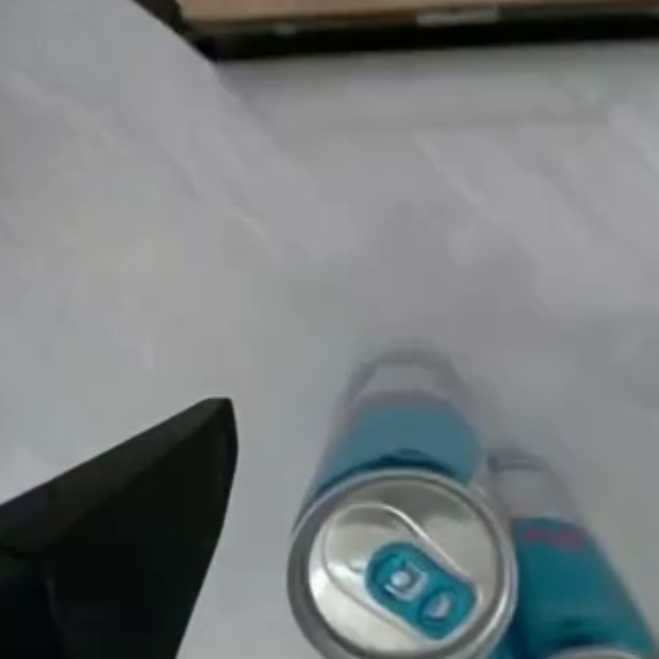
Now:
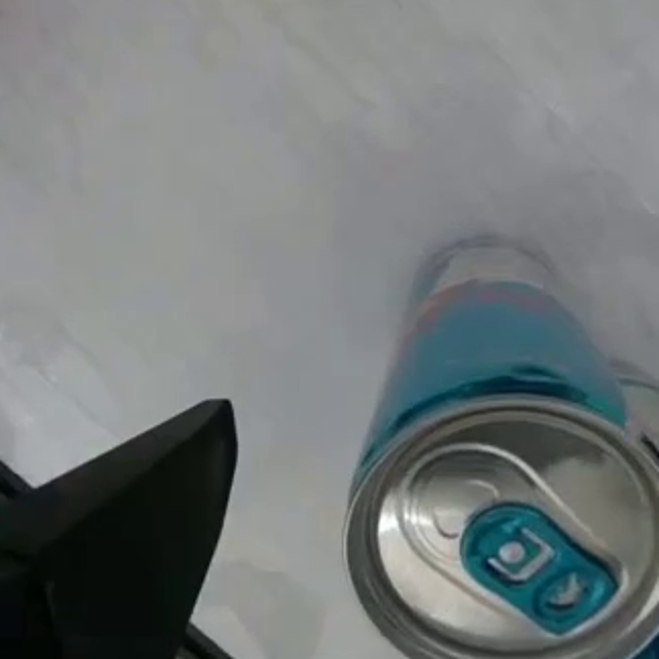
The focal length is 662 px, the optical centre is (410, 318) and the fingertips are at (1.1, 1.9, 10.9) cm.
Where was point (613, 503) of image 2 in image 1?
[468, 542]
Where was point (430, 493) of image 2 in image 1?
[343, 539]
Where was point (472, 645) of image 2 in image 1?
[376, 653]
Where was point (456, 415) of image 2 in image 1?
[361, 482]
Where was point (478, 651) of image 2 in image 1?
[381, 658]
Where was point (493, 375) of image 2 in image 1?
[384, 455]
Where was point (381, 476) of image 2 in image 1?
[309, 528]
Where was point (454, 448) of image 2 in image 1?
[360, 506]
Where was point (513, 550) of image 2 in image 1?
[401, 577]
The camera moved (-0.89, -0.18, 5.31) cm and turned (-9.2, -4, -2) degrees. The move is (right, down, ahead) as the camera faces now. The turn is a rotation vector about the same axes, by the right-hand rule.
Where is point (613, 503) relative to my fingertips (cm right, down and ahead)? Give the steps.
Same point in image 1: (468, 542)
Lens distortion: small
With the camera's turn undone = (468, 542) rotated by (9.2, 4, 2) degrees = (506, 433)
Parallax in x = 506 - 613 = -107 px
Pixels from centre = 506 - 410 = 96 px
Depth = (focal length * move right - pixels from centre * move ahead) / parallax = (662 * (-0.89) - 96 * 5.31) / (-107) = (-589.18 - 509.76) / (-107) = -1098.94 / (-107) = 10.3 cm
Right of the camera = (x - centre x) * depth / focal length = (613 - 410) * 10.3 / 662 = 3.2 cm
Down from the camera = (y - centre y) * depth / focal length = (503 - 318) * 10.3 / 662 = 2.9 cm
Offset = (right, down, depth) - fingertips = (3.2, 2.9, 10.3) - (1.1, 1.9, 10.9) = (2.1, 1.0, -0.6) cm
Between the fingers? maybe
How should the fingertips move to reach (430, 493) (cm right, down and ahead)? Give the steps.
Same point in image 1: (343, 539)
Lens distortion: small
With the camera's turn undone = (343, 539) rotated by (9.2, 4, 2) degrees = (386, 424)
Parallax in y = 424 - 493 = -69 px
Pixels from centre = 424 - 318 = 106 px
Depth = (focal length * move down - pixels from centre * move ahead) / parallax = (662 * (-0.18) - 106 * 5.31) / (-69) = (-119.16 - 562.86) / (-69) = -682.02 / (-69) = 9.9 cm
Right of the camera = (x - centre x) * depth / focal length = (430 - 410) * 9.9 / 662 = 0.3 cm
Down from the camera = (y - centre y) * depth / focal length = (493 - 318) * 9.9 / 662 = 2.6 cm
Offset = (right, down, depth) - fingertips = (0.3, 2.6, 9.9) - (1.1, 1.9, 10.9) = (-0.8, 0.7, -1.0) cm
Between the fingers? yes
